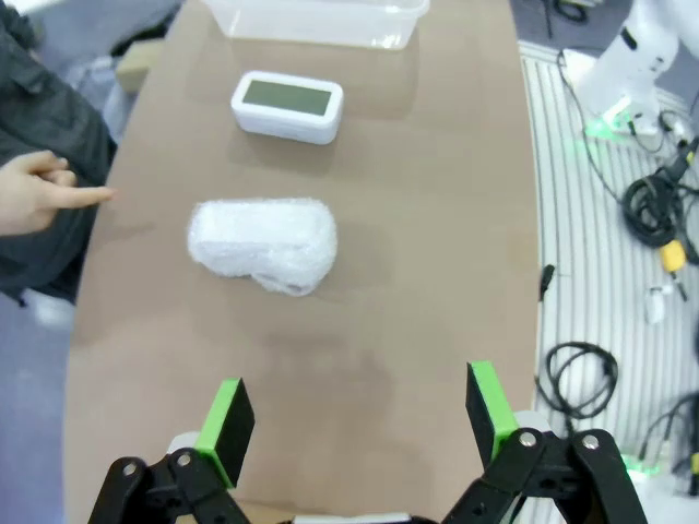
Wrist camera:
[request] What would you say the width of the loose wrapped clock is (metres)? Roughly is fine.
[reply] 0.09
